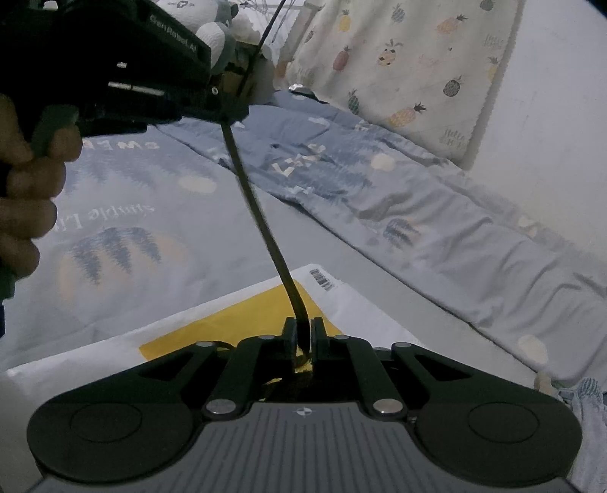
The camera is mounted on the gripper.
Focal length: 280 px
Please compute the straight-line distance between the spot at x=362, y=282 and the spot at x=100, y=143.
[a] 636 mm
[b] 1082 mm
[a]
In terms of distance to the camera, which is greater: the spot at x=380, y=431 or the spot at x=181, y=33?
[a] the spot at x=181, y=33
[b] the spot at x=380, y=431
[a]
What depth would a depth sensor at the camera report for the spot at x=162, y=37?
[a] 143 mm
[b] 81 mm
[b]
